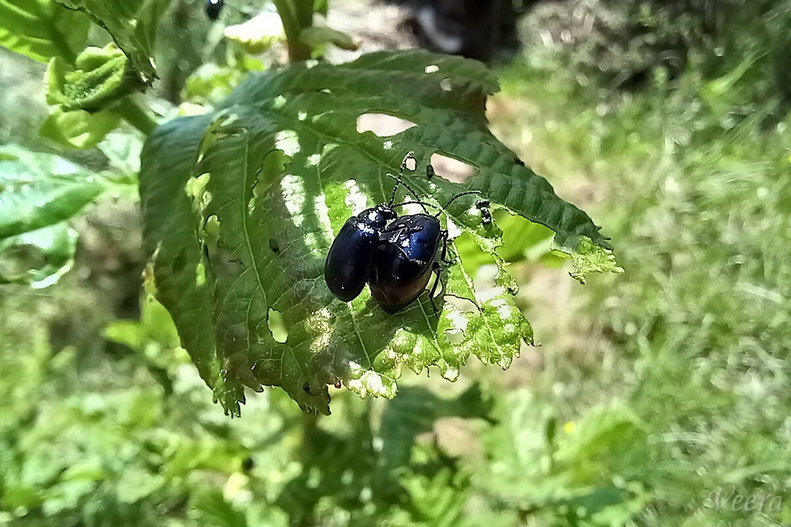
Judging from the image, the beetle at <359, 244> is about 10 mm long.
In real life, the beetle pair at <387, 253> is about 11 mm long.
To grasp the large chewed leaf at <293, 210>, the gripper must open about 26 mm.
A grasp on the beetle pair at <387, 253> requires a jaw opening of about 8 mm.
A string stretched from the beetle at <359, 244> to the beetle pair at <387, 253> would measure 4 mm.
